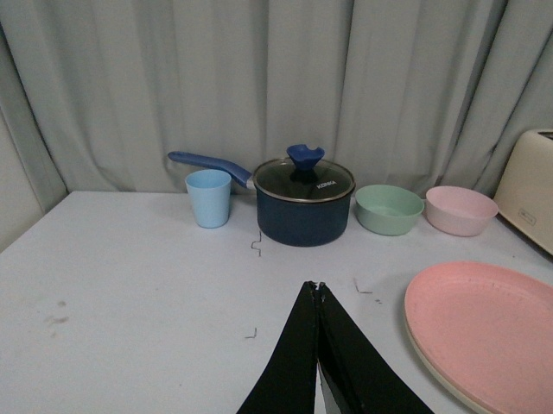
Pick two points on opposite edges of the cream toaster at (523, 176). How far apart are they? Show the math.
Real size: about 17.5 cm
Endpoints: (523, 133), (523, 233)
Size in the image = 233 - 133 = 100 px
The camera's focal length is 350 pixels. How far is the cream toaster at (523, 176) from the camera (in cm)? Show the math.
Depth = focal length * real size / size in the image = 350 * 17.5 / 100 = 61.2 cm
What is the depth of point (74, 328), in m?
0.416
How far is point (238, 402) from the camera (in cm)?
33.7
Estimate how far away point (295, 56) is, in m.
0.534
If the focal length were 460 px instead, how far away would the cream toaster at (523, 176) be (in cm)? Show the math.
Depth = focal length * real size / size in the image = 460 * 17.5 / 100 = 80.5 cm
